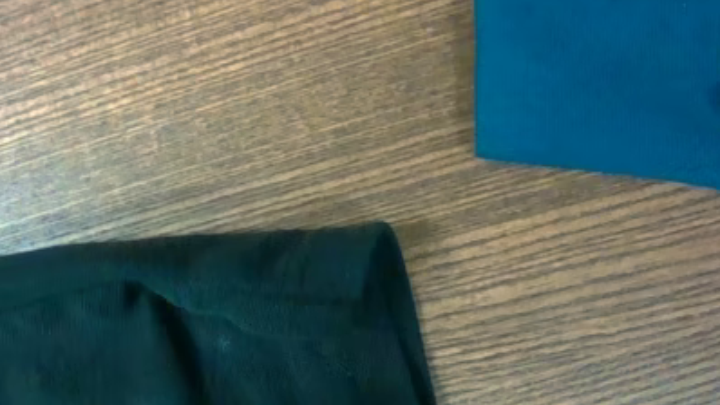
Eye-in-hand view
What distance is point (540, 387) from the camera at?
About 14 centimeters.
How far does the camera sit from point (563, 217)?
About 15 centimeters.
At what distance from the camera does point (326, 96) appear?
The camera is 16 centimeters from point (326, 96).
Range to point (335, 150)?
Roughly 16 centimeters from the viewpoint.
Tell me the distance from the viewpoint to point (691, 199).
15 centimeters.
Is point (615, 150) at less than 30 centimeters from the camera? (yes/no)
yes
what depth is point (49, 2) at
Around 17 centimeters.
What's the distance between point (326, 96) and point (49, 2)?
approx 9 centimeters
